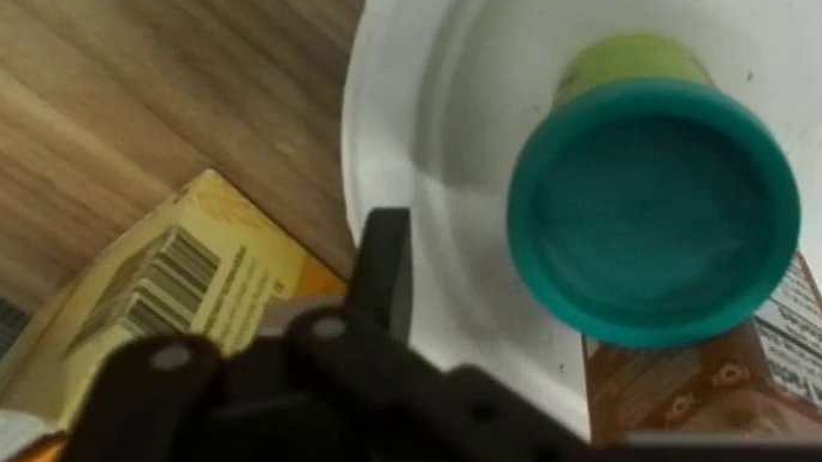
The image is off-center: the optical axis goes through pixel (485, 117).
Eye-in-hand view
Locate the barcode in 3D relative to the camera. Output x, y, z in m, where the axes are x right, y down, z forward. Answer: -0.065, 0.034, 0.186
